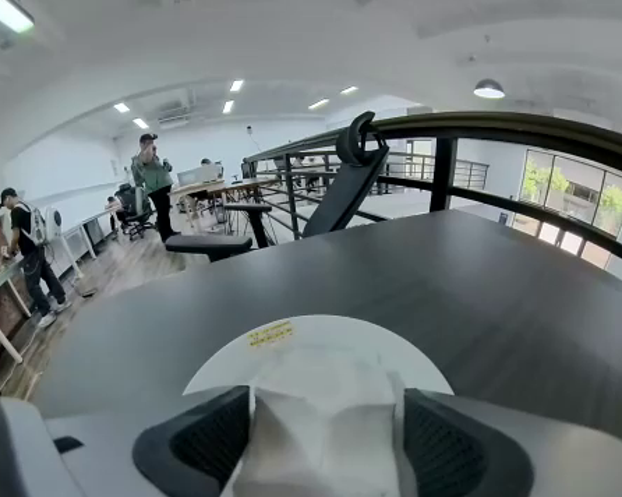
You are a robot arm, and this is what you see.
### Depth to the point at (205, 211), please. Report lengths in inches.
~219.7 inches

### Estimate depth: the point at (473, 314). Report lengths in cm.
~14.0 centimetres

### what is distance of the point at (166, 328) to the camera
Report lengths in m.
~0.157 metres

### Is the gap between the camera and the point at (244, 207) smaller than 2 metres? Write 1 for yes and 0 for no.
1

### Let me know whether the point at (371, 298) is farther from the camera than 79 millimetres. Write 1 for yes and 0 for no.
1

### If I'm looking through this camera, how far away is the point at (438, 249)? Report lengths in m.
~0.259 metres

